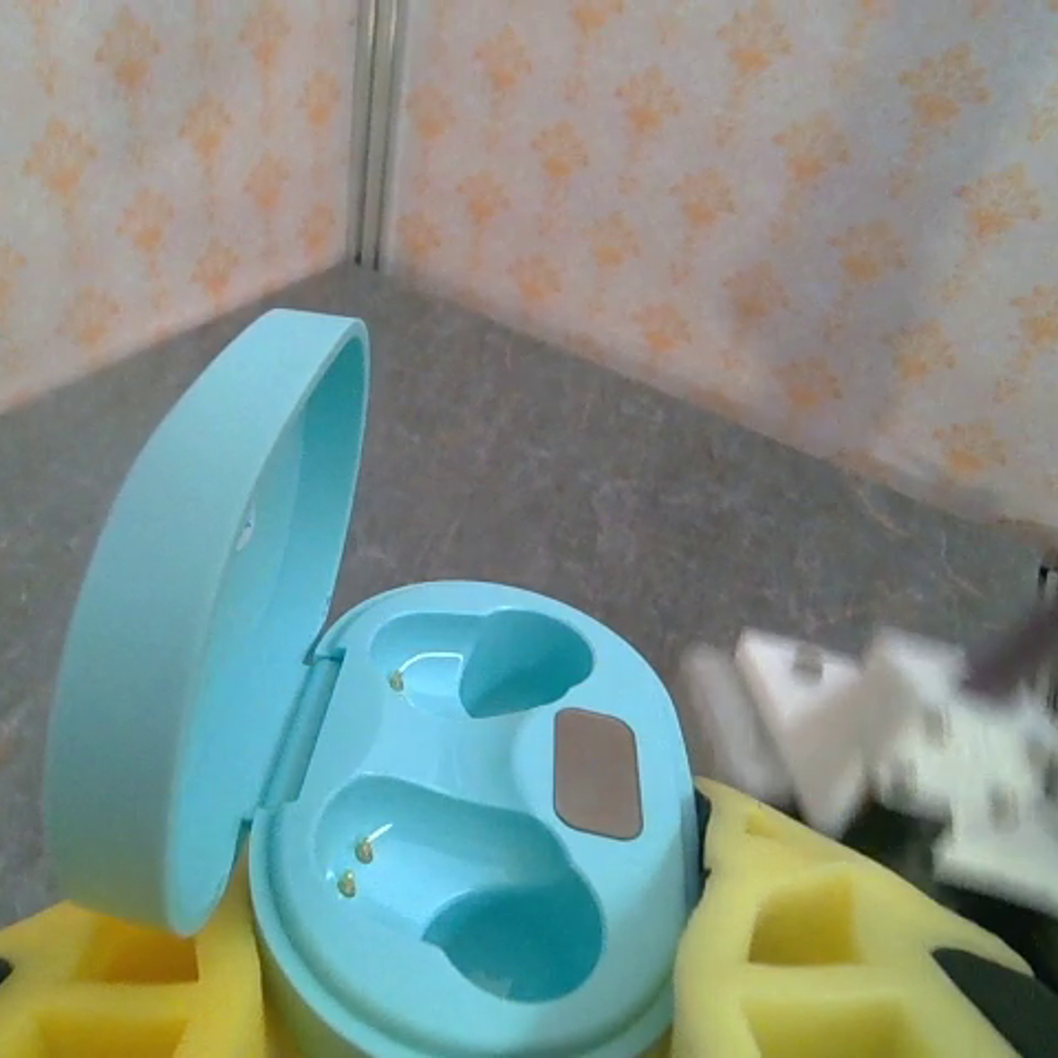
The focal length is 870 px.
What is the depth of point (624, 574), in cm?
59.8
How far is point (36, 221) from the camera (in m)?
0.618
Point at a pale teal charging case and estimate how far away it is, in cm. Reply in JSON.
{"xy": [411, 759], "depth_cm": 8.1}
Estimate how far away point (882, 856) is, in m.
0.122
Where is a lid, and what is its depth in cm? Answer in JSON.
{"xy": [210, 578], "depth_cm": 5.6}
